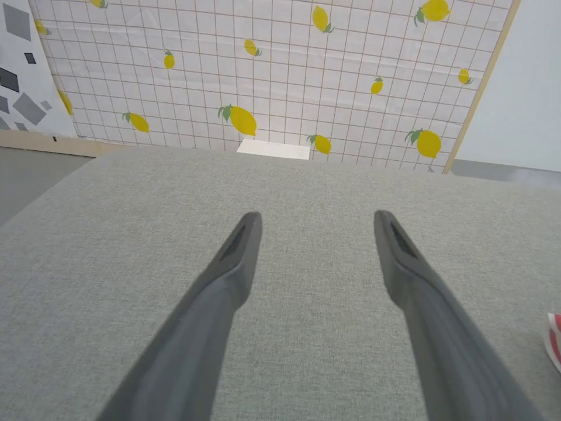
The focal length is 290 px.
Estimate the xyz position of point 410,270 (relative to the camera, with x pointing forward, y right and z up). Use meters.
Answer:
(0.076, 0.036, -0.016)

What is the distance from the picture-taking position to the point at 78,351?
193mm

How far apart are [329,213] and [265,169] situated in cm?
12.4

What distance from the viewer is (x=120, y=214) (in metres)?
0.302

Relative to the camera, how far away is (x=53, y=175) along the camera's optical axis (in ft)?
3.272

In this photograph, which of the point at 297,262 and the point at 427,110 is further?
the point at 427,110

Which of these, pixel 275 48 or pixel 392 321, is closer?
pixel 392 321

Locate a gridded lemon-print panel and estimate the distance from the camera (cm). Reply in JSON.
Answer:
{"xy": [283, 76], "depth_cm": 79.4}

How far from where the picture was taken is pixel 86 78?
2.885 feet

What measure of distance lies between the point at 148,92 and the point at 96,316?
33.20 inches

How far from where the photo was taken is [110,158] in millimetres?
420

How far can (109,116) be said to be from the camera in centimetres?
95.3

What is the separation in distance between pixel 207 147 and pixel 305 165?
65.1 cm

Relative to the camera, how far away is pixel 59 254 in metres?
0.261

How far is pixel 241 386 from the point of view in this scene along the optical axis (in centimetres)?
17.7

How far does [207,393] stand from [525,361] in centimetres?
23.2

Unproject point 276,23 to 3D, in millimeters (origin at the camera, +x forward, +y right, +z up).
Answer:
(713, -12, 486)

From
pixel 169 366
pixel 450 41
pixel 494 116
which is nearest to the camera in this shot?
pixel 169 366
